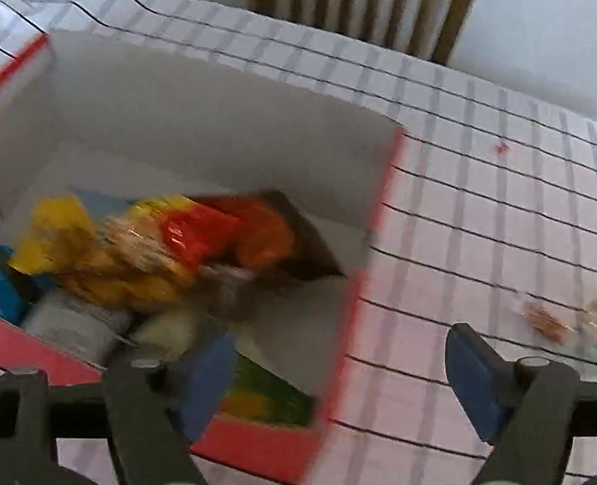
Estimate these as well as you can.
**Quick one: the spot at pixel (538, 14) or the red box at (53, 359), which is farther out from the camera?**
the spot at pixel (538, 14)

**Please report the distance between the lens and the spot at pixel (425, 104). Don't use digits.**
five hundred twenty-nine millimetres

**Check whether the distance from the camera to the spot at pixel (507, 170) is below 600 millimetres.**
yes

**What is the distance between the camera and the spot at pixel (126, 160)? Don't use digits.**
four hundred twenty-eight millimetres

